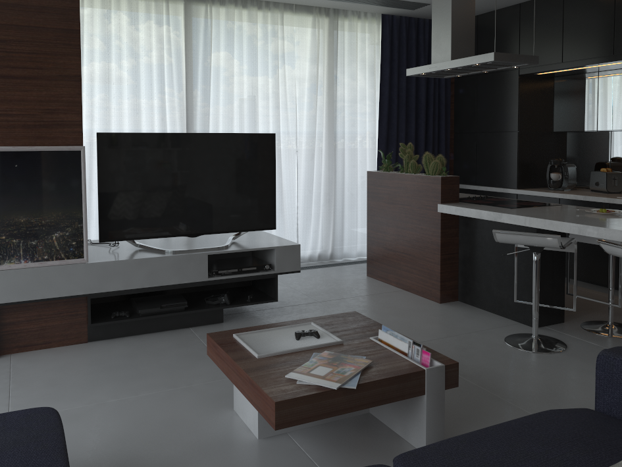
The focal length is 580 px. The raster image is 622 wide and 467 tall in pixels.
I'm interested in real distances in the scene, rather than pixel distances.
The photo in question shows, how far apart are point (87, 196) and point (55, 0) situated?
78.5 inches

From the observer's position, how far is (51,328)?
11.6 ft

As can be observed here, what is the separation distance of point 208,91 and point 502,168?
9.83 ft

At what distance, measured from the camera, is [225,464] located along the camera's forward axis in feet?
7.58

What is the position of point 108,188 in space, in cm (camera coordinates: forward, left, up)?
(370, 129, 29)

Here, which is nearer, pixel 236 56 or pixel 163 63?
pixel 163 63

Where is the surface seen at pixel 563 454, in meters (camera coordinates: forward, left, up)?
(1.75, -0.72, -0.63)

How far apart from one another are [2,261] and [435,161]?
9.92 ft

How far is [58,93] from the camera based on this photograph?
334 centimetres

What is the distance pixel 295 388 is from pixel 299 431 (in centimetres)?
49

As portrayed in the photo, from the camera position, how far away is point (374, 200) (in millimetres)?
5180

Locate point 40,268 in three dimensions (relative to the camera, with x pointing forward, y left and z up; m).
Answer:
(3.40, 1.57, -0.20)

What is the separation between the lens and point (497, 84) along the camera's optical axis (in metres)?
5.77

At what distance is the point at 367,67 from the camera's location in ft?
19.6

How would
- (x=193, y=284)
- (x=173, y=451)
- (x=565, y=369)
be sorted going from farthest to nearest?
(x=193, y=284)
(x=565, y=369)
(x=173, y=451)

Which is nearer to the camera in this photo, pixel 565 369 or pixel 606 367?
pixel 606 367

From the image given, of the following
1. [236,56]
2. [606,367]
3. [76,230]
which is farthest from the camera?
[236,56]

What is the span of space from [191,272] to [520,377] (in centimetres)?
204

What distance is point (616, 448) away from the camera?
178cm

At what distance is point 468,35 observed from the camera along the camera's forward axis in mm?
4647

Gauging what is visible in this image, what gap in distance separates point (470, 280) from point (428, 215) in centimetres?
58

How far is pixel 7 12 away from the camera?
10.4 ft

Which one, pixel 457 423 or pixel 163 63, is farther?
pixel 163 63
